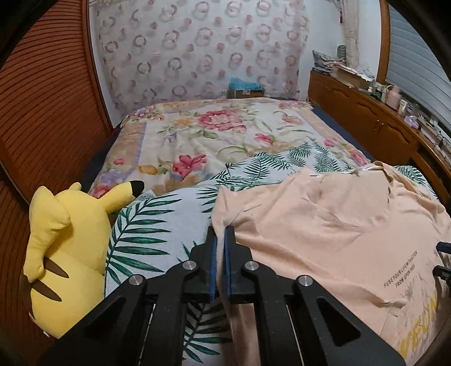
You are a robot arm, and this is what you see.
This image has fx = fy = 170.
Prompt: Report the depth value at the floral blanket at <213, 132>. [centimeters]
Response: 80.5

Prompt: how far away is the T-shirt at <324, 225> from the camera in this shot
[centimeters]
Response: 15.1

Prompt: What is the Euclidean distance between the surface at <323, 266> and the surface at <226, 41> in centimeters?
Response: 192.2

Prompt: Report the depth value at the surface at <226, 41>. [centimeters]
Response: 126.5

